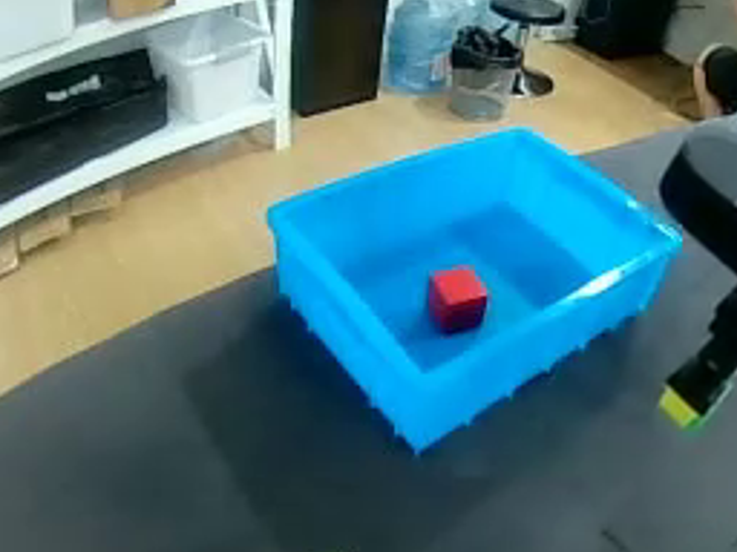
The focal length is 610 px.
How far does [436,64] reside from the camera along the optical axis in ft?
7.111

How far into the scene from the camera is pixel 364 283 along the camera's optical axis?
0.423 m

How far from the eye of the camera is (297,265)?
35.9cm

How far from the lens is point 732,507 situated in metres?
0.291

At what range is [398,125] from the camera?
2.055 m

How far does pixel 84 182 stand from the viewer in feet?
5.222

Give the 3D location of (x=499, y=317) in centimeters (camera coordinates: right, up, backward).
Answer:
(8.9, -2.8, -40.3)

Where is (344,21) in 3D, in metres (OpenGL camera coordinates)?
(-0.131, 0.841, -1.915)

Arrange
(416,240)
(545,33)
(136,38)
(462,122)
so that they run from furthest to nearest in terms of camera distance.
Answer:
1. (545,33)
2. (462,122)
3. (136,38)
4. (416,240)

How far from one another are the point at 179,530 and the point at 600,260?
1.127 ft

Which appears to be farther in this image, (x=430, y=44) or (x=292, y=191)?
(x=430, y=44)

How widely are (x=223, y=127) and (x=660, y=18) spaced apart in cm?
228.5

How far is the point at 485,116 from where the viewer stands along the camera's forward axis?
2.104 m

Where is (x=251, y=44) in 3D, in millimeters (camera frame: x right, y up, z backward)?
(-382, 674, -1692)

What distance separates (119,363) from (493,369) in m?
0.246

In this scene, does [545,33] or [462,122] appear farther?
[545,33]

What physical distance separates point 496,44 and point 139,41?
4.058 feet

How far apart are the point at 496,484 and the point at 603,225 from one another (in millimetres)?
213

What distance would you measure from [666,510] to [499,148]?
0.292 m

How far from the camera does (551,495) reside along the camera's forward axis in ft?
1.001

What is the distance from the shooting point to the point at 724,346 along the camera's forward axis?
23.2cm

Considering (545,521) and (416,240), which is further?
(416,240)

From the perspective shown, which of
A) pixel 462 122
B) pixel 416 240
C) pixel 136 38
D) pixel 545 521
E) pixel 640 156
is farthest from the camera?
pixel 462 122
